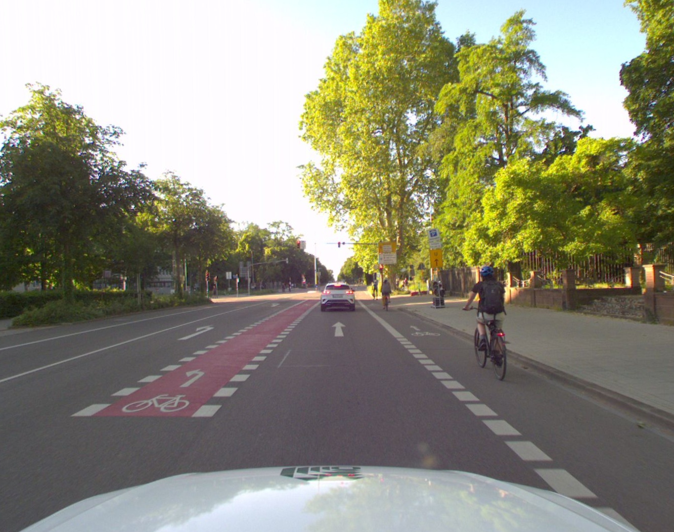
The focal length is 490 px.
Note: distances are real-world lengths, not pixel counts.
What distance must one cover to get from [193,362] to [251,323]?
30.4ft

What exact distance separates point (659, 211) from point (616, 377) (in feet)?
103

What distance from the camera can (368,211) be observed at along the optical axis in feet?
184

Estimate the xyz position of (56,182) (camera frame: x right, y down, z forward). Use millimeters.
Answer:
(-12180, -3568, 20732)

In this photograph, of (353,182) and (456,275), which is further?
(353,182)

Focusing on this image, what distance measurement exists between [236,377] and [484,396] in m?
3.78

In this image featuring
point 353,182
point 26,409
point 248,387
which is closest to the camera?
point 26,409

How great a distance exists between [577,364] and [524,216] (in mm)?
15730

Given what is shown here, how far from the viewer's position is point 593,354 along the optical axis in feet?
28.4

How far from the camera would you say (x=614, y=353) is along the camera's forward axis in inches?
341

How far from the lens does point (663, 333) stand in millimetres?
10733

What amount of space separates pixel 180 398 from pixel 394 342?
21.5ft

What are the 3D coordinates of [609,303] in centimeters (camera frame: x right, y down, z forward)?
(882, 123, 1639)

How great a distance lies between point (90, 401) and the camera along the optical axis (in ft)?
20.4

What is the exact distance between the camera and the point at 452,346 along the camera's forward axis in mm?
11021

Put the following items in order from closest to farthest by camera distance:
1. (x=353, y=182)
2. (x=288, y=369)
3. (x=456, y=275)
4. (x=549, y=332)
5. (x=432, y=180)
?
(x=288, y=369), (x=549, y=332), (x=456, y=275), (x=353, y=182), (x=432, y=180)

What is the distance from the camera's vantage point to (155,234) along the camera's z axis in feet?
126

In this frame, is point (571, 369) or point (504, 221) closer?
point (571, 369)

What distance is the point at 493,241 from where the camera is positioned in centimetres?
2399

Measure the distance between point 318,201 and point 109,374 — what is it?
42454mm

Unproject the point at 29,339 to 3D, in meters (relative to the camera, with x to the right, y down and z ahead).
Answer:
(-10.23, 2.41, 15.70)

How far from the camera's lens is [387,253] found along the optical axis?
49.7 m
